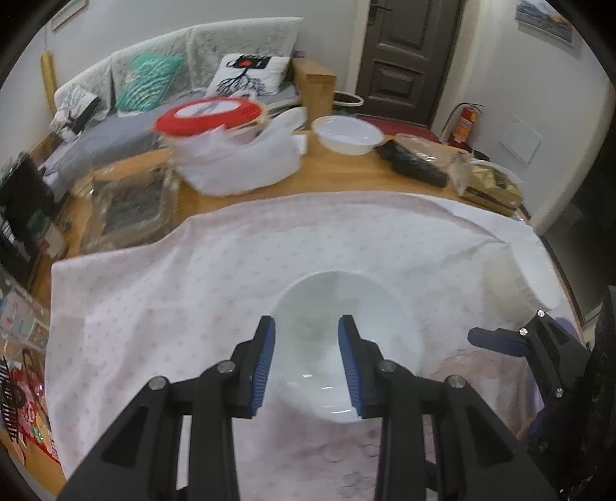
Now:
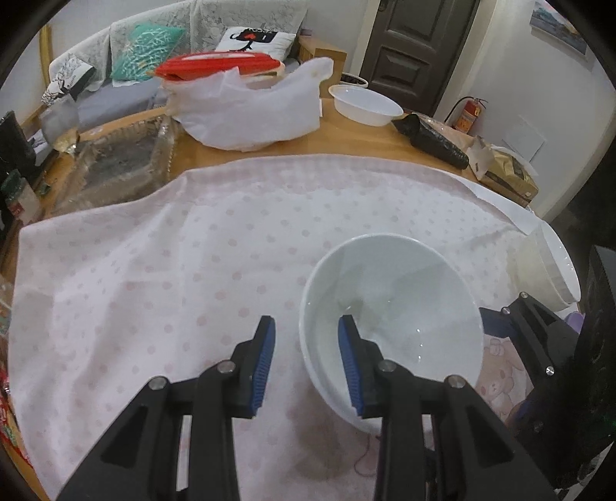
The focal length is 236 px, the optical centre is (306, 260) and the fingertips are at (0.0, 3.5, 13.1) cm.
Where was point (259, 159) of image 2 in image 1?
[248, 204]
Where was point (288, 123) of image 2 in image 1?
[270, 171]
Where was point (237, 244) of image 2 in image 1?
[231, 277]
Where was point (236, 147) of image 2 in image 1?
[229, 193]
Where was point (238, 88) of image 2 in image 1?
[224, 145]
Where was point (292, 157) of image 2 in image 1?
[276, 199]
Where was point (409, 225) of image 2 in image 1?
[378, 251]
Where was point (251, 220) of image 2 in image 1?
[241, 257]
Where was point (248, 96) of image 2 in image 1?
[234, 151]
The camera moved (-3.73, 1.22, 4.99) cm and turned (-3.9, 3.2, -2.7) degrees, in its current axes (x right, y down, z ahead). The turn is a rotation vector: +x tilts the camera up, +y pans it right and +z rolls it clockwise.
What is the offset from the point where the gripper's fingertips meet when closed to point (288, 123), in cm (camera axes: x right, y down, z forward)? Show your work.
Match in image 1: (270, 171)
Lens distortion: large, but it mostly cancels out here
With the camera's turn undone = (270, 171) rotated by (3.9, -3.2, 2.7) degrees = (260, 149)
Parallax in x = 260 - 288 = -28 px
Pixels from centre = 260 - 306 = -46 px
Depth = (focal length * move right - pixels from centre * move ahead) / parallax = (236 * (-3.73) - (-46) * 4.99) / (-28) = (-880.28 - (-229.54)) / (-28) = -650.74 / (-28) = 23.2 cm
Right of the camera ~ -2.0 cm
Down from the camera ~ -15.4 cm
Offset = (right, down, depth) - fingertips = (-2.0, -15.4, 23.2) - (0.0, 3.5, 13.1) = (-2.0, -18.9, 10.1) cm
Is that point where the fingertips would close? no
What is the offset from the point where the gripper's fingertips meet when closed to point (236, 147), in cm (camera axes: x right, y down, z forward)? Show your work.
Match in image 1: (229, 193)
Lens distortion: too large to triangulate
Depth ~ 23.5 cm
Right of the camera ~ -7.9 cm
Down from the camera ~ -12.8 cm
Offset = (right, down, depth) - fingertips = (-7.9, -12.8, 23.5) - (0.0, 3.5, 13.1) = (-7.9, -16.3, 10.4) cm
Is that point where the fingertips would close? no
